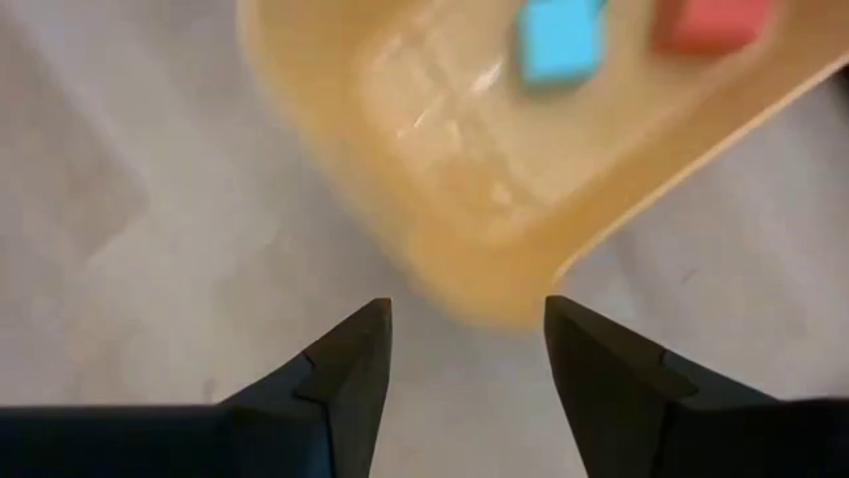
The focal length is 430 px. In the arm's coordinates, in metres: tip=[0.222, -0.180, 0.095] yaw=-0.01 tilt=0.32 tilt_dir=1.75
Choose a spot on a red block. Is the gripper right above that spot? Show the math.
Red block: at (706, 27)
Going straight down, the gripper lands at: (465, 292)
Error right in the image ≈ 0.094 m
Error up in the image ≈ 0.100 m
Image right, in the arm's axes = (cos(yaw), sin(yaw)) = (cos(-0.01), sin(-0.01)) = (1.000, -0.010)
Image up, in the arm's axes = (-sin(yaw), cos(yaw)) = (0.010, 1.000)
Move = error right × image right + error up × image up = 0.094 × (1.000, -0.010) + 0.100 × (0.010, 1.000) = (0.095, 0.099) m
New position = tip + move = (0.222, -0.180) + (0.095, 0.099) = (0.317, -0.081) m
Length of the move = √(0.095² + 0.099²) = 0.137 m
Lined up (within 0.02 m)? 0.137 ≥ 0.02, so no
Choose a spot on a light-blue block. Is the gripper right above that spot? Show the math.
Light-blue block: at (561, 48)
Going straight down, the gripper lands at: (465, 292)
Error right in the image ≈ 0.038 m
Error up in the image ≈ 0.092 m
Image right, in the arm's axes = (cos(yaw), sin(yaw)) = (cos(-0.01), sin(-0.01)) = (1.000, -0.010)
Image up, in the arm's axes = (-sin(yaw), cos(yaw)) = (0.010, 1.000)
Move = error right × image right + error up × image up = 0.038 × (1.000, -0.010) + 0.092 × (0.010, 1.000) = (0.039, 0.092) m
New position = tip + move = (0.222, -0.180) + (0.039, 0.092) = (0.261, -0.088) m
Length of the move = √(0.039² + 0.092²) = 0.100 m
Lined up (within 0.02 m)? 0.100 ≥ 0.02, so no
